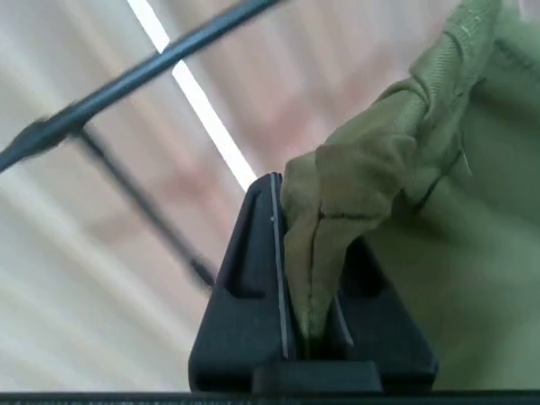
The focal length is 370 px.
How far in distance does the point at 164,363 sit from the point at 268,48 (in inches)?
37.63

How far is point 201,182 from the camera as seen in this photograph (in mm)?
823

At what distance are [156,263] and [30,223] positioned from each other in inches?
11.38

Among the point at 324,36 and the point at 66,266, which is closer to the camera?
the point at 324,36

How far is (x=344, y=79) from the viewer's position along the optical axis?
0.728 m

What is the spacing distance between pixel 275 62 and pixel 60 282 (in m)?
0.719

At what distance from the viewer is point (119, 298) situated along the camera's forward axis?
0.954 metres

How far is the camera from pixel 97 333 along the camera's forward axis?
0.991 metres

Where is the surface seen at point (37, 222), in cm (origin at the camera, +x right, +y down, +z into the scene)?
(-50.4, 4.2, 78.5)

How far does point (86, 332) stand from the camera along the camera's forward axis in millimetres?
979

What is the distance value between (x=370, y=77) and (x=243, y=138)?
0.281m

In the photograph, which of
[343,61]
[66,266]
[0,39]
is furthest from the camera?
[66,266]

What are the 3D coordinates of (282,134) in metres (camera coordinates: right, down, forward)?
(0.025, -0.142, 0.767)

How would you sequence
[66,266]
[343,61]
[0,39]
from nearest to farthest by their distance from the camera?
[0,39] → [343,61] → [66,266]

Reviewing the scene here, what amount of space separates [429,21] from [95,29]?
0.610m

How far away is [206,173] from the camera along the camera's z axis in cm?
80.3

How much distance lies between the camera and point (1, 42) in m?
0.576

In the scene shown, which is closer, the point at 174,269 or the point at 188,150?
the point at 188,150

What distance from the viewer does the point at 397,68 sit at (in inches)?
29.38

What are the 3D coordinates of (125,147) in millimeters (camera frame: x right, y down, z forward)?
(-292, -111, 735)

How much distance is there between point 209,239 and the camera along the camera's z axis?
906 millimetres

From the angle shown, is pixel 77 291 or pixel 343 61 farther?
pixel 77 291

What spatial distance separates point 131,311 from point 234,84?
26.39 inches
